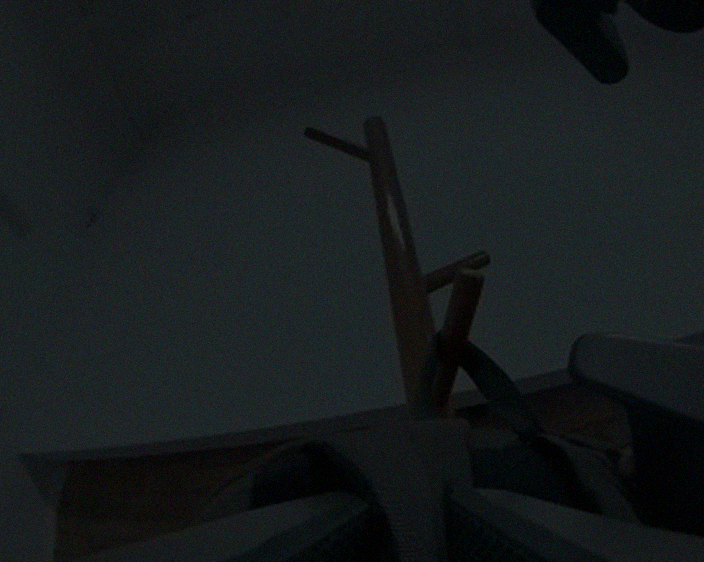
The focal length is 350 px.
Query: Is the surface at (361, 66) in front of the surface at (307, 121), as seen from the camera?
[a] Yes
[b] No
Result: b
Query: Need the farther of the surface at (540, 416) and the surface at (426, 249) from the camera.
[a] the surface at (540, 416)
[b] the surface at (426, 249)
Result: b
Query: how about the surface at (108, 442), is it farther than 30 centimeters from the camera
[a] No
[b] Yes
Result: b
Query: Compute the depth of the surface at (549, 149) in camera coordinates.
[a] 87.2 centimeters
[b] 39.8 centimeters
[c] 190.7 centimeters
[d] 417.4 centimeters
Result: a
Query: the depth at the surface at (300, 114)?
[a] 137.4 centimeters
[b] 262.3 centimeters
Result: a
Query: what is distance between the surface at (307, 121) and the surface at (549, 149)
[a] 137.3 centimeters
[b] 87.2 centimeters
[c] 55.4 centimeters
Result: b
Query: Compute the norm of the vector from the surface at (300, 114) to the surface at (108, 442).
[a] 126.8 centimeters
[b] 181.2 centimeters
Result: a
